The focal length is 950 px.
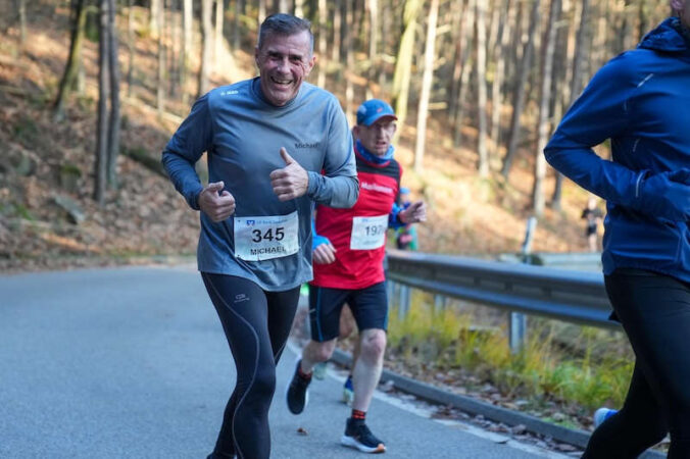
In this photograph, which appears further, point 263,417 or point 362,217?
point 362,217

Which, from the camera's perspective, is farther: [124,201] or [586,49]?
[586,49]

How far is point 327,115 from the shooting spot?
14.9ft

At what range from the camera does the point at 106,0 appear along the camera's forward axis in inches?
957

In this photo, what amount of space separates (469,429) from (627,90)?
11.7 ft

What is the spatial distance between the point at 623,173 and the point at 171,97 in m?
36.0

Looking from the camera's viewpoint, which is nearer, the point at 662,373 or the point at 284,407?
the point at 662,373

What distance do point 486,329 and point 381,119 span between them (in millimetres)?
3170

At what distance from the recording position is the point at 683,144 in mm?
3424

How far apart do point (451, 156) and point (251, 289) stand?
41156mm

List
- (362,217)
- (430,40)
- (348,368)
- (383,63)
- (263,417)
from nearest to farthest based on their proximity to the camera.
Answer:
1. (263,417)
2. (362,217)
3. (348,368)
4. (430,40)
5. (383,63)

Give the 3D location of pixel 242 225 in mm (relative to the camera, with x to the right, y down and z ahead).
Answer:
(-468, -16, 4316)

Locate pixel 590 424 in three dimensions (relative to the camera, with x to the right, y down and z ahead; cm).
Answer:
(168, 134, 646)

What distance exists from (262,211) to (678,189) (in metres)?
1.88

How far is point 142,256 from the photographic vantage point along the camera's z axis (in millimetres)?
20984

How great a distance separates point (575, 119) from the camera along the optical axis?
11.8 ft

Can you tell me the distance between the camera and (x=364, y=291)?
20.5 feet

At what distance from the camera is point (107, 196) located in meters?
24.2

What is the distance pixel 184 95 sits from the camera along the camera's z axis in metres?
36.2

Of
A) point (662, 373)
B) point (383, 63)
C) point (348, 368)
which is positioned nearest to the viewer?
point (662, 373)

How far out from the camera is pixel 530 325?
10.4 m

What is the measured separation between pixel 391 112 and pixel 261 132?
2.13m

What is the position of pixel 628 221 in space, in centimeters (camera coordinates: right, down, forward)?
(104, -3, 347)
